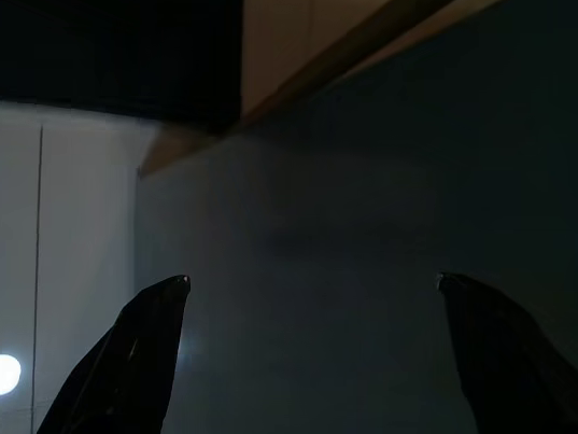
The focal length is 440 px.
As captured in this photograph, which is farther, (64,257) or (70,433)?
(64,257)

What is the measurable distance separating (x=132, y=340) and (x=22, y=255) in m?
0.70

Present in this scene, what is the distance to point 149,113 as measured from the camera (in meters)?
0.77

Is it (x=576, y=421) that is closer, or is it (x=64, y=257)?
(x=576, y=421)

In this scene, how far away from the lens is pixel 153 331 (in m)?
0.09

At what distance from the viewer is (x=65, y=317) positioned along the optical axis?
2.291 ft

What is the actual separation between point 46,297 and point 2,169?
0.21 meters

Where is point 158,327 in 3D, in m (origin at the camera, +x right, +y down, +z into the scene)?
(-0.027, 0.023, 0.090)

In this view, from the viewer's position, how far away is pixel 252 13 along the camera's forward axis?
863 mm

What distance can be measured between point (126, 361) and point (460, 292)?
2.85 inches

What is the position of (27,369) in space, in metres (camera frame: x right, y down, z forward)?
(-0.405, 0.237, 0.666)

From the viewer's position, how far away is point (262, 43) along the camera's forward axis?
872 millimetres

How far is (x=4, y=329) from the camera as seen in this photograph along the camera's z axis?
657 mm

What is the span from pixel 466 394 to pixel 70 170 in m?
0.75

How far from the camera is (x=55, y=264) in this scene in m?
0.69

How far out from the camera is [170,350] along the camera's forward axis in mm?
97

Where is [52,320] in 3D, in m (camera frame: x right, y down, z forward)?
(-0.380, 0.166, 0.689)

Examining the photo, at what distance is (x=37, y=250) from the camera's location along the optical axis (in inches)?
26.80

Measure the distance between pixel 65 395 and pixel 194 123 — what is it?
0.78 meters

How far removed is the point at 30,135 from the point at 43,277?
23.0cm
